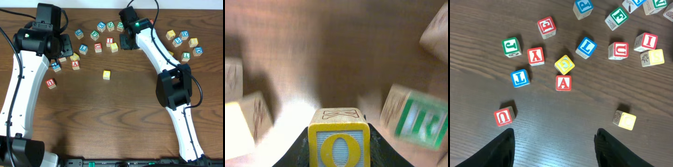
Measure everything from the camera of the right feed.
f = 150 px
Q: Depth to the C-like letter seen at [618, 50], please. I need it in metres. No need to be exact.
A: Approximately 0.31 m
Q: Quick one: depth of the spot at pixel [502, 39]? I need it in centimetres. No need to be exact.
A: Approximately 32 cm
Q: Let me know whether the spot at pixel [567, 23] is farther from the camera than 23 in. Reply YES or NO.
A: NO
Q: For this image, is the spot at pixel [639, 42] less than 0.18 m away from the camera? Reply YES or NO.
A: NO
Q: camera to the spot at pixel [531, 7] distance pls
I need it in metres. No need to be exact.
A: Approximately 0.33 m
